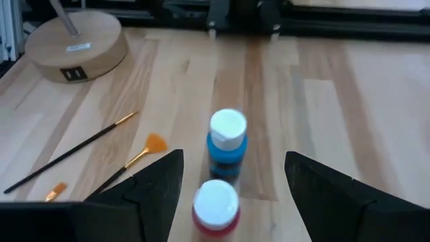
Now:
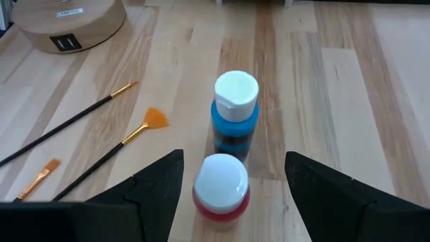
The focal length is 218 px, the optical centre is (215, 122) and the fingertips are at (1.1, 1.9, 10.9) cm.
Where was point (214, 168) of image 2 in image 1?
[209, 191]
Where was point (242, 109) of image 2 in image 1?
[233, 141]
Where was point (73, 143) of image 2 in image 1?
[79, 168]
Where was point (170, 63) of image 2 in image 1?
[168, 92]
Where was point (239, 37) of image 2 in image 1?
[231, 69]
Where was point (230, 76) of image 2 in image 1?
[222, 115]
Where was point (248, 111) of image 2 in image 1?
[238, 142]
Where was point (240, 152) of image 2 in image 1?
[231, 176]
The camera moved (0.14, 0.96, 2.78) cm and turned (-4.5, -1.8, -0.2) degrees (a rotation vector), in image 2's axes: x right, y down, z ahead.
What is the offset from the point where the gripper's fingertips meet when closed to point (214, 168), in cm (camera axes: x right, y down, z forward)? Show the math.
Same point in image 1: (209, 191)
Lens distortion: small
With the camera's turn undone = (209, 191) rotated by (4.5, 1.8, 0.2) degrees = (216, 173)
Shift in y = 173 − 168 = 5 px, too small to triangulate
Estimated depth ≈ 10.7 cm
Right of the camera = (x − centre x) × depth / focal length = (214 − 215) × 10.7 / 218 = 0.0 cm
Down from the camera = (y − centre y) × depth / focal length = (168 − 122) × 10.7 / 218 = 2.3 cm
From the fingertips = (right, down, depth) − fingertips = (0.0, 2.3, 10.7) − (1.1, 1.9, 10.9) = (-1.1, 0.4, -0.2) cm
Would closing now pinch that exact spot? yes
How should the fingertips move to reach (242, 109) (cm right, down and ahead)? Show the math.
Same point in image 1: (233, 141)
Lens distortion: small
With the camera's turn undone = (233, 141) rotated by (4.5, 1.8, 0.2) degrees = (240, 124)
Shift in y = 124 − 109 = 15 px
Pixels from centre = 124 − 122 = 2 px
Depth = (focal length × move down − pixels from centre × move ahead) / shift = (218 × 0.96 − 2 × 2.78) / 15 = (209.28 − 5.56) / 15 = 203.72 / 15 = 13.6 cm
Right of the camera = (x − centre x) × depth / focal length = (242 − 215) × 13.6 / 218 = 1.7 cm
Down from the camera = (y − centre y) × depth / focal length = (109 − 122) × 13.6 / 218 = -0.8 cm
From the fingertips = (right, down, depth) − fingertips = (1.7, -0.8, 13.6) − (1.1, 1.9, 10.9) = (0.6, -2.7, 2.7) cm
Would closing now pinch that exact spot? no
